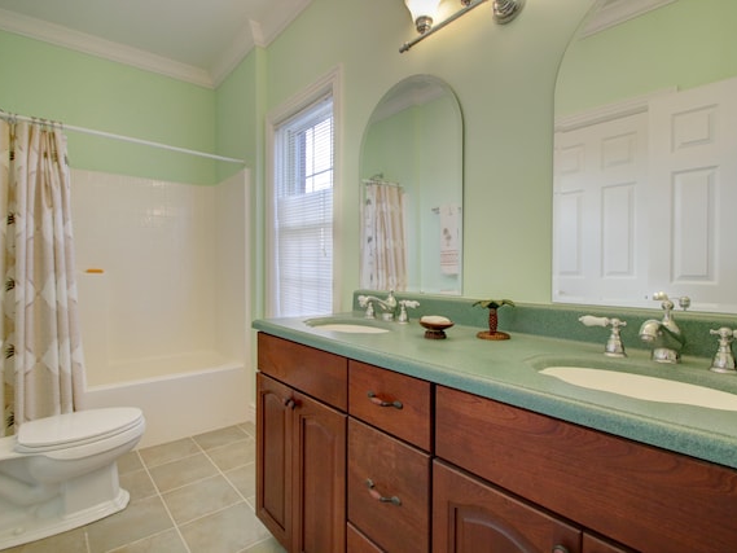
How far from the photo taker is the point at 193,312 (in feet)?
10.2

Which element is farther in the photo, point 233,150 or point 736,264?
point 233,150

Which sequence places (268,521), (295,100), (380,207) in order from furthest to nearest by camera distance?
1. (295,100)
2. (380,207)
3. (268,521)

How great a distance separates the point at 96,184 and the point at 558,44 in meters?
2.99

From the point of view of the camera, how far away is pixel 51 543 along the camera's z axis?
1.43m

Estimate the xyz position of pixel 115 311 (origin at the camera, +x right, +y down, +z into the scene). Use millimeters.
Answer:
(-1915, 264, 2753)

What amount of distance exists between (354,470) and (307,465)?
0.25 meters

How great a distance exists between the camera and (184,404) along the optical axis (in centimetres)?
237

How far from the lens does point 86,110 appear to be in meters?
2.64

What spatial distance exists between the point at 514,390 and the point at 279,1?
260cm

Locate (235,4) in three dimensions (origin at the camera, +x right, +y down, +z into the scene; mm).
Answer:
(-832, -1693, 2283)

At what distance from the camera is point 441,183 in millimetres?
1457

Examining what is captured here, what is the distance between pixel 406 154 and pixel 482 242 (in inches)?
22.3

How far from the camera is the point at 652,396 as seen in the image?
31.6 inches

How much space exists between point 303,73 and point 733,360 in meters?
2.27

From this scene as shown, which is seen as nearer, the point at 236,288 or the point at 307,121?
the point at 307,121

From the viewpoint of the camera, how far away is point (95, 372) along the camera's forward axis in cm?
258

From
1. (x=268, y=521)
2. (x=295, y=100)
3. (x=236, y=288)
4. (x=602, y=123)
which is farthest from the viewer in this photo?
(x=236, y=288)

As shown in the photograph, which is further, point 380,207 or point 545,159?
point 380,207

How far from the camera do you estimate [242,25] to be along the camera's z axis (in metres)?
2.49

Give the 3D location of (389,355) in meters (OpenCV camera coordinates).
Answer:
(0.05, 0.19, 0.89)

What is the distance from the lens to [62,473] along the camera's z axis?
4.79 feet

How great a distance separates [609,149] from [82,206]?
10.3 feet
